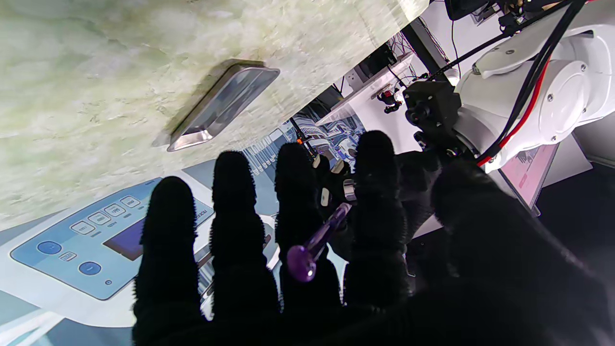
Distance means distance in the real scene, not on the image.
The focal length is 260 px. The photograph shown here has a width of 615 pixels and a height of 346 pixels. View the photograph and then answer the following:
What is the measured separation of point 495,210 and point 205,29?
288 millimetres

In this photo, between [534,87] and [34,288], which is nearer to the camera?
[534,87]

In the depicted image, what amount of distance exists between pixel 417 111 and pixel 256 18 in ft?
0.681

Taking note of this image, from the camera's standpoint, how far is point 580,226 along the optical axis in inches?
109.04

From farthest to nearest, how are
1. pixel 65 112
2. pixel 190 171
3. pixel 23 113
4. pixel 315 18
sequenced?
1. pixel 190 171
2. pixel 315 18
3. pixel 65 112
4. pixel 23 113

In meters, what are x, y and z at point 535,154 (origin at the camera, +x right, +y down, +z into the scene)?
(0.716, -0.062, 0.812)

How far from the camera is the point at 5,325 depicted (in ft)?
1.184

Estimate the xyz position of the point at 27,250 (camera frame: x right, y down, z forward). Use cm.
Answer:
(-45.6, 12.5, 42.1)

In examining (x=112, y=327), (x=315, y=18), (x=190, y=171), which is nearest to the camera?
(x=315, y=18)

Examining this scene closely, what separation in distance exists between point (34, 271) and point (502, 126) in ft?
2.198

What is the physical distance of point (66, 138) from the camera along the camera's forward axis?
282 mm

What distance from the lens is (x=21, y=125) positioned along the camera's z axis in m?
0.227

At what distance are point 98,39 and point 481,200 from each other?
269mm

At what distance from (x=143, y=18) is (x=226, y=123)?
30.4cm

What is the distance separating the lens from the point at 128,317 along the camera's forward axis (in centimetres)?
47.2

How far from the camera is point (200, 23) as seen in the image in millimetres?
251

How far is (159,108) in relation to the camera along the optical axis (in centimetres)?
34.8

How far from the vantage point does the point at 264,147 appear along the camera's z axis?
1.170 meters

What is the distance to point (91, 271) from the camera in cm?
46.9

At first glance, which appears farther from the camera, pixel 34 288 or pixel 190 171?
pixel 190 171

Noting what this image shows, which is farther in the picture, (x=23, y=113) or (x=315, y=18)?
(x=315, y=18)

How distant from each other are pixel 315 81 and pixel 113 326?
686 mm

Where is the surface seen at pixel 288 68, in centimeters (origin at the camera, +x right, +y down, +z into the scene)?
(-3.4, -19.9, 49.7)
